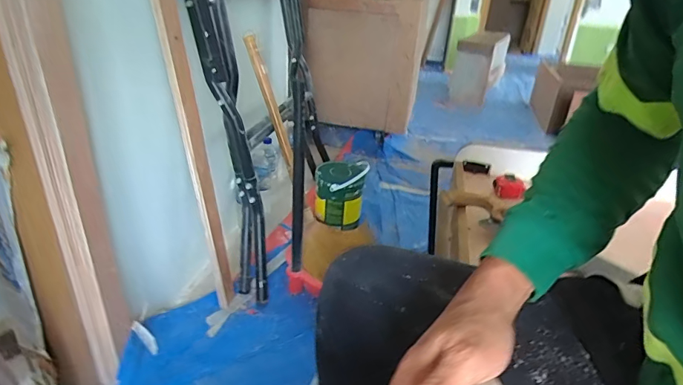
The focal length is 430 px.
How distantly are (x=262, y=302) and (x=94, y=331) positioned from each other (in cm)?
40.7

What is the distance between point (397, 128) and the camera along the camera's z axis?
2121 millimetres

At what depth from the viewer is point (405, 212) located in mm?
1603

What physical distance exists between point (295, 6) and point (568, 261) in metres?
1.26

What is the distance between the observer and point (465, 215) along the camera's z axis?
2.827 ft

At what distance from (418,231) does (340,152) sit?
757 millimetres

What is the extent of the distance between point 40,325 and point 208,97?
23.47 inches

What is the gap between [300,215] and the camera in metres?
1.10

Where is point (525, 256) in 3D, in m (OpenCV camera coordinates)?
(0.154, 0.054, 0.357)

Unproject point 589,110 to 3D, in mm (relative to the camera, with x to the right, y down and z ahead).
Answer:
(237, -79, 409)

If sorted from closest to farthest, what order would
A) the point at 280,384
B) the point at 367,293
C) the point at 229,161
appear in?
1. the point at 367,293
2. the point at 280,384
3. the point at 229,161

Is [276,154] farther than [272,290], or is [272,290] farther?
[276,154]

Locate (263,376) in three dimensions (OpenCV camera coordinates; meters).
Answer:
(-0.172, 0.407, 0.945)

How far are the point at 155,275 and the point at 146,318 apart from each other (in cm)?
48.3

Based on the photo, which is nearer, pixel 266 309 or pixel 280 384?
pixel 280 384

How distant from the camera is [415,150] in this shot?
2161 millimetres

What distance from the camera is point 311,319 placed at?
43.91 inches

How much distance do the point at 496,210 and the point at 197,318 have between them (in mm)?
766

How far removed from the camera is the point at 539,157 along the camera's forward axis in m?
1.08

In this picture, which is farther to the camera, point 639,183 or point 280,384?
point 280,384

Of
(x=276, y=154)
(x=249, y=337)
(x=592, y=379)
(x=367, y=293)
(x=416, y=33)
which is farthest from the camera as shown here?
(x=416, y=33)

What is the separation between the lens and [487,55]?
269.5 cm

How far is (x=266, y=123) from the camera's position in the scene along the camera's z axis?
1.28 meters
